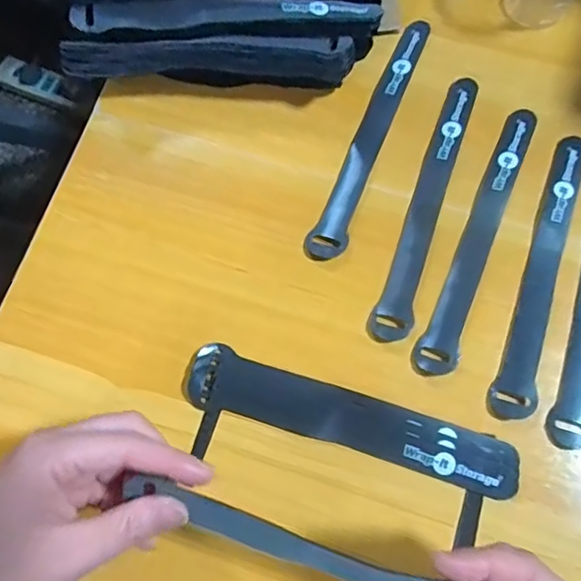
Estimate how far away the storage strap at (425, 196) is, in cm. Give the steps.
Opposite edges: (474, 81), (384, 342)
Actual size ≈ 19.1 cm
Apparent size = √((474 − 384)² + (342 − 81)²) = 276 px
Focal length ≈ 550 px
Distance from the camera = focal length × actual size ÷ apparent size = 550 × 19.1 ÷ 276 = 38.1 cm
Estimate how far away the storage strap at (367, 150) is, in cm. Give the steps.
Opposite edges: (427, 22), (317, 260)
Actual size ≈ 18.6 cm
Apparent size = √((427 − 317)² + (260 − 22)²) = 262 px
Distance from the camera = focal length × actual size ÷ apparent size = 550 × 18.6 ÷ 262 = 39.0 cm
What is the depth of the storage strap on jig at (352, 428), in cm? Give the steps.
Opposite edges: (186, 369), (518, 478)
Actual size ≈ 21.2 cm
Apparent size = √((518 − 186)² + (478 − 369)²) = 349 px
Distance from the camera = focal length × actual size ÷ apparent size = 550 × 21.2 ÷ 349 = 33.4 cm
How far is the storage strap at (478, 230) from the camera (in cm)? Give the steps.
Opposite edges: (517, 111), (428, 375)
Actual size ≈ 19.0 cm
Apparent size = √((517 − 428)² + (375 − 111)²) = 279 px
Distance from the camera = focal length × actual size ÷ apparent size = 550 × 19.0 ÷ 279 = 37.5 cm
